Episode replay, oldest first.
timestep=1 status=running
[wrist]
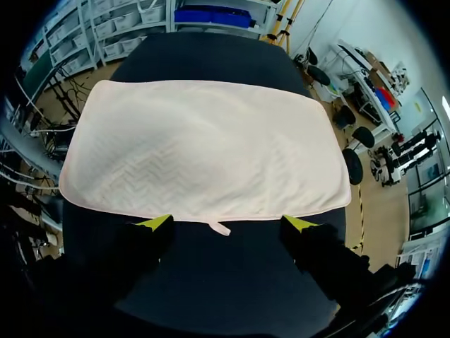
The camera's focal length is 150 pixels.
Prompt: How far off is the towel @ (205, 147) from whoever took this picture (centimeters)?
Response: about 27.3 centimetres

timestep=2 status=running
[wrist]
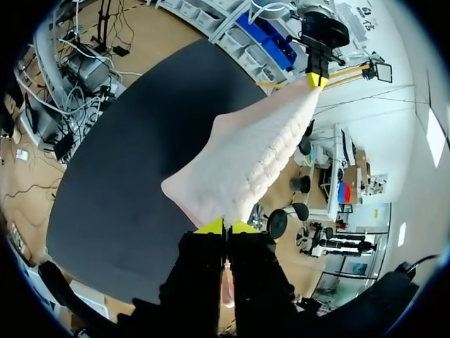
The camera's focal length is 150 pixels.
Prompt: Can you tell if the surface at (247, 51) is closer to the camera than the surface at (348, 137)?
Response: yes

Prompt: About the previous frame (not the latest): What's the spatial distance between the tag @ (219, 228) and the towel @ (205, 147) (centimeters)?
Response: about 14.4 centimetres

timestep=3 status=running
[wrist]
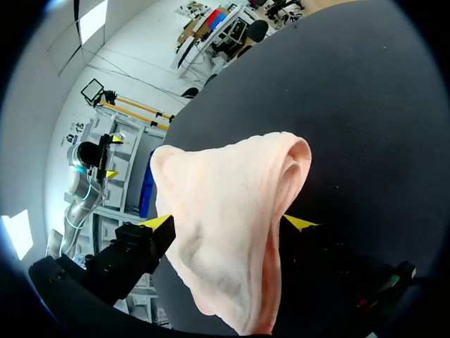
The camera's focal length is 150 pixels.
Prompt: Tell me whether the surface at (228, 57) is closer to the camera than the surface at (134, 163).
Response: no

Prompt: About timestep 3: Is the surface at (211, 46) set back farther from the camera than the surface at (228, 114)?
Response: yes

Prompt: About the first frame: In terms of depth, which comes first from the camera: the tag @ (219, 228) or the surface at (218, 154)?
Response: the tag @ (219, 228)

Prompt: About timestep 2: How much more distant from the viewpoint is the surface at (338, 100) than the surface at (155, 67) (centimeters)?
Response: about 123.2 centimetres

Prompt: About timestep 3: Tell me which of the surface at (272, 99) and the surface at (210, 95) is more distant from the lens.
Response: the surface at (210, 95)

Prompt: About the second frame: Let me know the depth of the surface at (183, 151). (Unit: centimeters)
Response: about 47.6 centimetres

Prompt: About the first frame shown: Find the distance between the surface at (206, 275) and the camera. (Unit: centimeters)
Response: about 20.0 centimetres

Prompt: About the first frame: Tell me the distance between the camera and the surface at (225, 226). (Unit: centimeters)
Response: about 23.4 centimetres

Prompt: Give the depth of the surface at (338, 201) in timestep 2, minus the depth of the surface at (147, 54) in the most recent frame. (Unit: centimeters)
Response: -27.9 centimetres

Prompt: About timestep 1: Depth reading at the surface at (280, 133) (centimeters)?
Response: about 30.7 centimetres

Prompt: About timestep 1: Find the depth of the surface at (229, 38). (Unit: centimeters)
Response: about 47.5 centimetres

